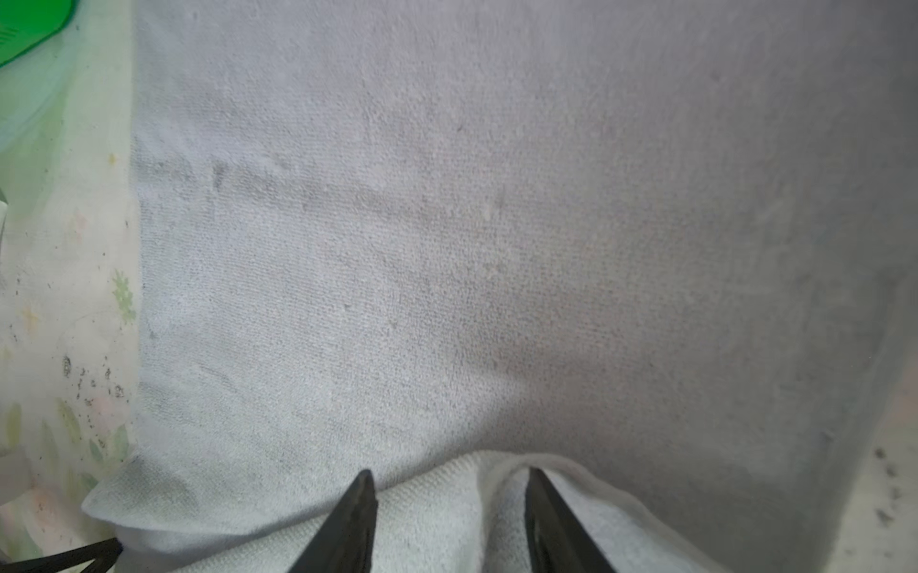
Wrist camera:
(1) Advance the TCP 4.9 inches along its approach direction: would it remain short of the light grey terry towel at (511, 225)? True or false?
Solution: false
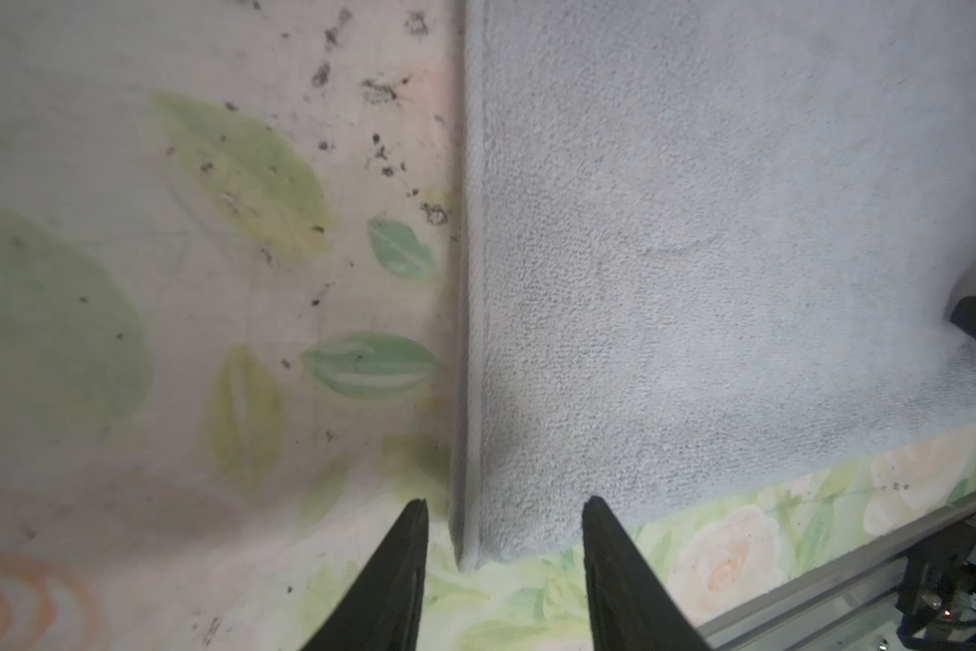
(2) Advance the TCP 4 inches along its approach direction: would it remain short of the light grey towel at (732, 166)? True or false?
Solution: false
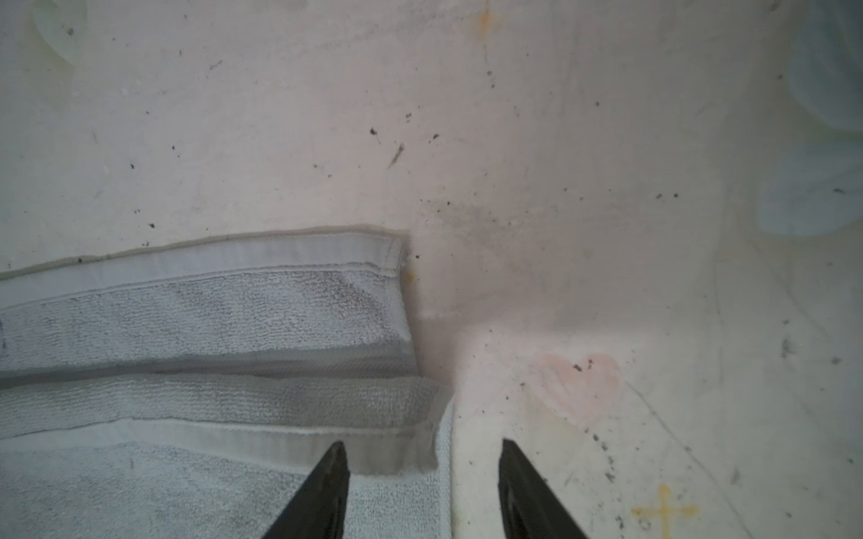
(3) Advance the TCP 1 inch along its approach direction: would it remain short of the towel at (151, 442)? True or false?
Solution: true
